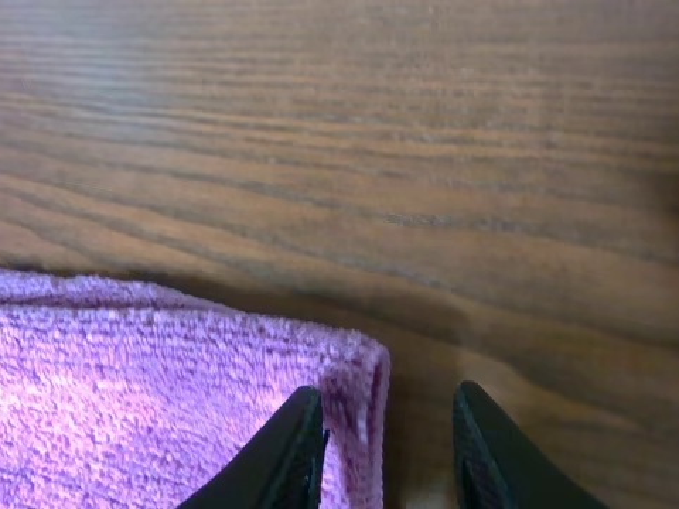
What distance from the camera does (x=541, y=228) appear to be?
0.138 meters

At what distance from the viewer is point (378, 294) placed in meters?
0.148

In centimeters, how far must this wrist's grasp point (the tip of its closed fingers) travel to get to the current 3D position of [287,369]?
3.1

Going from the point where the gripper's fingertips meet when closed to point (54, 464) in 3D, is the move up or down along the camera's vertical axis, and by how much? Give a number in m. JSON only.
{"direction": "down", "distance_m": 0.031}

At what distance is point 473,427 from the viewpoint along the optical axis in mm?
75

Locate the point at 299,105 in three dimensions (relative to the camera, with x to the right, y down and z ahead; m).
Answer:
(-0.015, -0.059, 0.184)

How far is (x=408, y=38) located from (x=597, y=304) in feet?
0.402

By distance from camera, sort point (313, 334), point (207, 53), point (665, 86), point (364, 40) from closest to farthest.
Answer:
point (313, 334), point (665, 86), point (364, 40), point (207, 53)

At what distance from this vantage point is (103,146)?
21.0 cm

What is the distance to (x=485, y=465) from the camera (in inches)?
2.50

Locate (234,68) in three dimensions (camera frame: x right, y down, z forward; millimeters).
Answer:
(-45, -80, 202)

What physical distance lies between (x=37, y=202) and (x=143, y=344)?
0.384 feet

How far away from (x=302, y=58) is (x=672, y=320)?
0.538ft

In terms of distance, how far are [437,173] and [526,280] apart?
0.047 meters

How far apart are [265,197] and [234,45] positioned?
0.080 meters

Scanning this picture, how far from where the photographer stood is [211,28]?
8.46 inches

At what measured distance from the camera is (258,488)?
0.063 m

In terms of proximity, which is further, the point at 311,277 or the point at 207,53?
the point at 207,53

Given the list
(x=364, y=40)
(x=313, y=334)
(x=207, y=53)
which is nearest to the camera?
(x=313, y=334)

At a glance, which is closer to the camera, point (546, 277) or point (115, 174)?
point (546, 277)

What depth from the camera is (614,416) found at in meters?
0.116

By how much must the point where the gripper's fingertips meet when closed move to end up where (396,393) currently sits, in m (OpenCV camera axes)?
(0.009, 0.007, 0.041)

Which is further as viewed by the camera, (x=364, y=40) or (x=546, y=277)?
(x=364, y=40)

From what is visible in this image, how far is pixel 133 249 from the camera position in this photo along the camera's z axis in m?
0.185

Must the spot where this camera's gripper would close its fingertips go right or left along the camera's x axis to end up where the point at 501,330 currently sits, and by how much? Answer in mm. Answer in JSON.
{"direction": "right", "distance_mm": 40}

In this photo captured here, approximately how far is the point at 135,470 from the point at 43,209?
126 mm

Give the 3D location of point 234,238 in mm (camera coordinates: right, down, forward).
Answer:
(-38, -6, 172)
